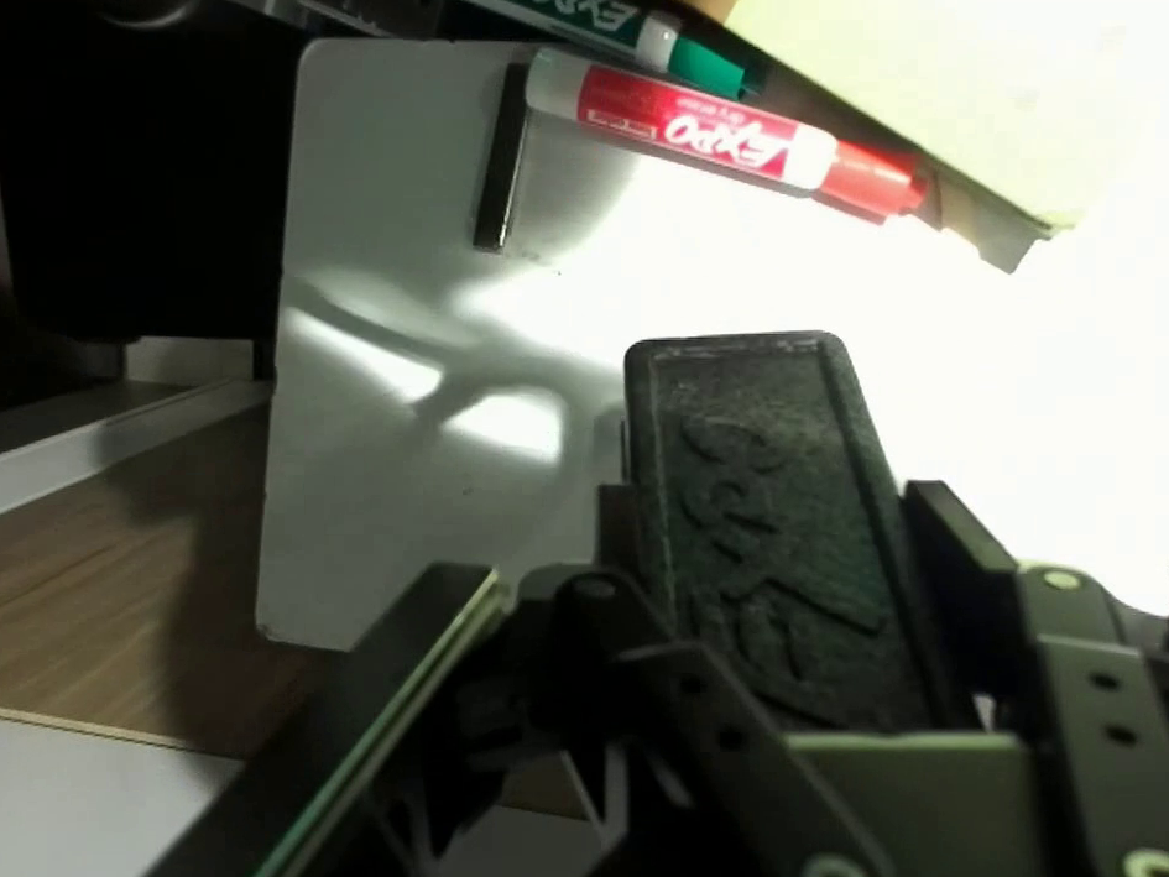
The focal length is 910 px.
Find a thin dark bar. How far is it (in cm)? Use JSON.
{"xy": [501, 162], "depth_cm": 29.8}
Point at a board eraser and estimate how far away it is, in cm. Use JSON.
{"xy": [762, 457], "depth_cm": 16.5}
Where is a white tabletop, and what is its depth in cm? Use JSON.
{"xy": [375, 520], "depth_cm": 30.0}
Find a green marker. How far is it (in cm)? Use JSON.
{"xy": [706, 61], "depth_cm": 28.4}
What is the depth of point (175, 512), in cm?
85.9
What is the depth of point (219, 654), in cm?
61.0
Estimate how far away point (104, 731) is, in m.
0.519
